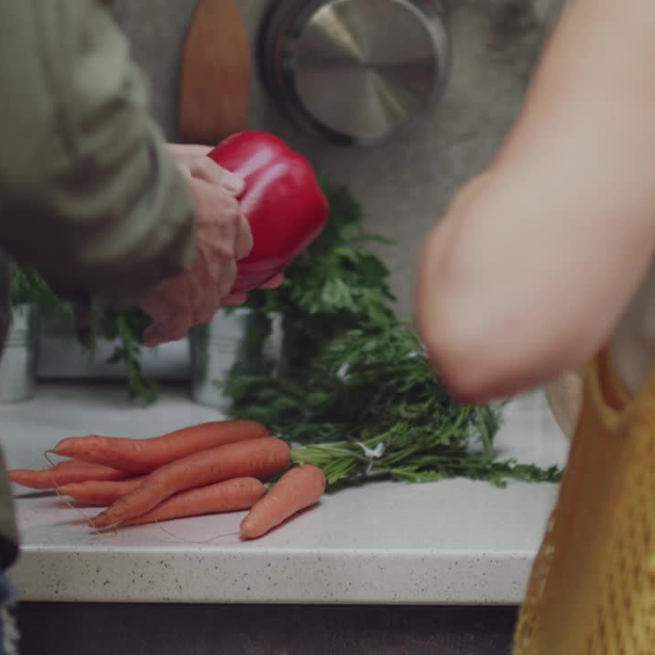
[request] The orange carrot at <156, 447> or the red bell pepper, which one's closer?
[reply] Looks like the red bell pepper.
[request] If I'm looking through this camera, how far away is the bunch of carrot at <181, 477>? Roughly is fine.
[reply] Looks like 1.4 metres.
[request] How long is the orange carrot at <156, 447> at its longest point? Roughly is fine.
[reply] Roughly 0.2 metres at its longest.
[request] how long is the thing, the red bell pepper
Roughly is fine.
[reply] It comes to about 0.1 metres.
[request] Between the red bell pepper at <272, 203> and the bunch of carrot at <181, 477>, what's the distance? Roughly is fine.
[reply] ~0.3 metres
